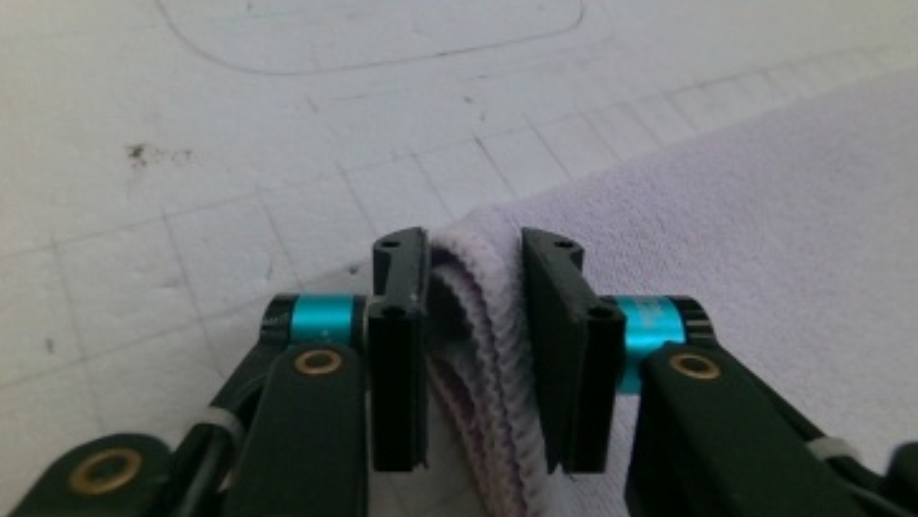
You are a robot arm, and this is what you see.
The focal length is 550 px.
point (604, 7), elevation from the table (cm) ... 0
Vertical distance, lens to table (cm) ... 10
